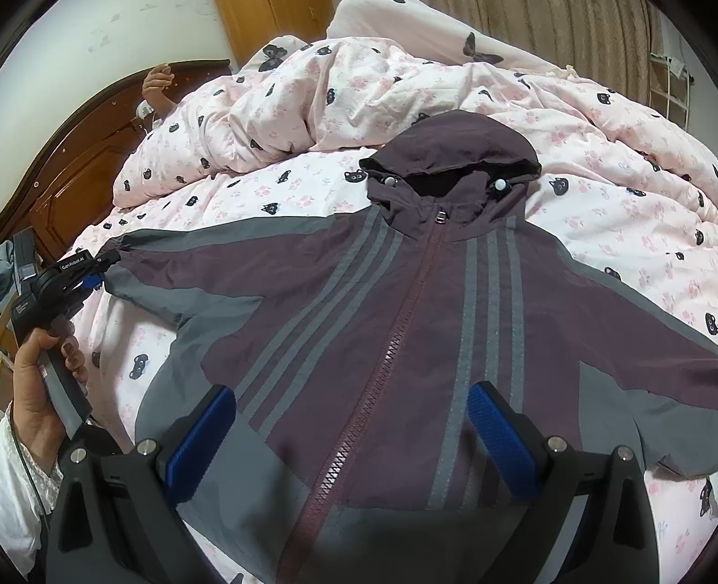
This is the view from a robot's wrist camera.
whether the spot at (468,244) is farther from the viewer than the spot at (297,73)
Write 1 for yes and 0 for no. 0
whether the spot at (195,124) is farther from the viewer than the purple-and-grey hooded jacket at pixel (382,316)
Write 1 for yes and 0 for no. 1
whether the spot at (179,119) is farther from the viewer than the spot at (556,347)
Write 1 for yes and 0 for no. 1
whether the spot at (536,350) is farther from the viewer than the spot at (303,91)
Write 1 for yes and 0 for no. 0
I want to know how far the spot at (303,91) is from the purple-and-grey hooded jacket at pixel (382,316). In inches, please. 17.2
